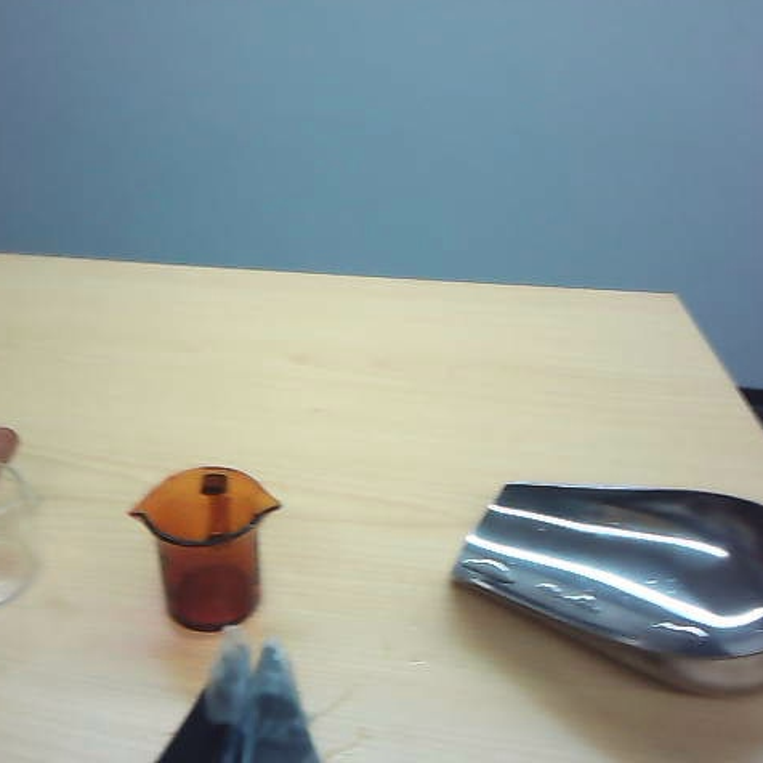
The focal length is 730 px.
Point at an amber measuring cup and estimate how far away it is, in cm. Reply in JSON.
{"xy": [205, 510], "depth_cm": 37.4}
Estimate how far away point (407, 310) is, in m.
0.694
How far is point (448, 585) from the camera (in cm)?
38.8
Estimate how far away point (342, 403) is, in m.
0.548
